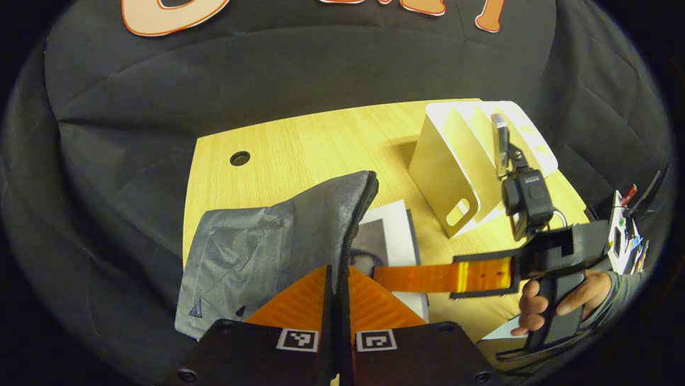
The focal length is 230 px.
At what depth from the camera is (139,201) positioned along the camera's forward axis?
55.2cm

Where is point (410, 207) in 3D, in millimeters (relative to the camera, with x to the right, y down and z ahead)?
(149, 37, 479)

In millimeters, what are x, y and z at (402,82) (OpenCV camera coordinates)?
(203, -407, 644)

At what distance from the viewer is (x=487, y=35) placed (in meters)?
0.446

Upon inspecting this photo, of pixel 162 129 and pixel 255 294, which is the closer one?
pixel 255 294

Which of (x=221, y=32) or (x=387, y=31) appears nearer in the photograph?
(x=221, y=32)

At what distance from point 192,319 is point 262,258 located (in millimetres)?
185

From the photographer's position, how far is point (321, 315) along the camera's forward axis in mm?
89

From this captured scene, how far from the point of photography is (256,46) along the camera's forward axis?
407mm

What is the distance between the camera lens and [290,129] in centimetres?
64.0

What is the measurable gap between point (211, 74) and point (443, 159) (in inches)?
23.30

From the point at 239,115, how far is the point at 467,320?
2.651 feet

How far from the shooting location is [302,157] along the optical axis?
565 millimetres

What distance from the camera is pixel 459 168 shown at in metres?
0.348

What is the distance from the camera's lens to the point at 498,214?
0.446m

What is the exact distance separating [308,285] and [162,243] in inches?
32.53

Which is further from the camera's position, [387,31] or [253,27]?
[387,31]
